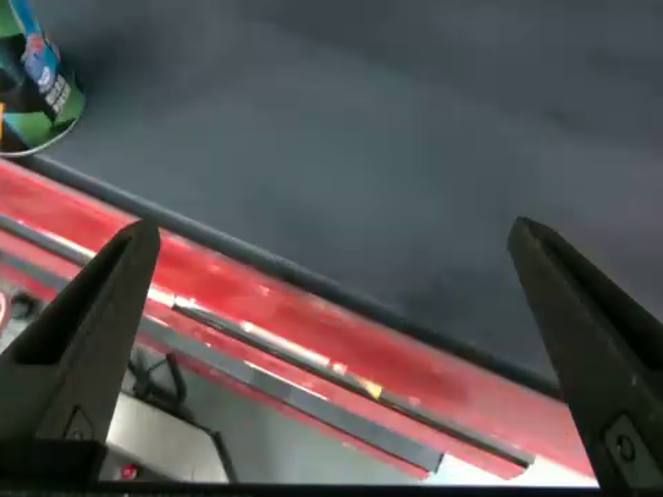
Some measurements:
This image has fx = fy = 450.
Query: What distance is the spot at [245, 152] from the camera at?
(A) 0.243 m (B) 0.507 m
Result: A
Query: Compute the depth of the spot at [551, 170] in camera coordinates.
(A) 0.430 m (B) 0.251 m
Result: B
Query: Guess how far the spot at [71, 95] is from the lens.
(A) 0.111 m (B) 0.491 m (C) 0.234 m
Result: C
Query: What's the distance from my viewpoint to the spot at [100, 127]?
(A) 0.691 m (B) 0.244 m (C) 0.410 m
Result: B
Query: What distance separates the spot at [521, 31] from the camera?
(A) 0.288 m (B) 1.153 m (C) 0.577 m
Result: A
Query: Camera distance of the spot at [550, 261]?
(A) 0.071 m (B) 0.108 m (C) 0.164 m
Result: B
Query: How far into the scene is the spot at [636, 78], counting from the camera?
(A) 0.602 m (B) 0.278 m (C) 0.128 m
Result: B
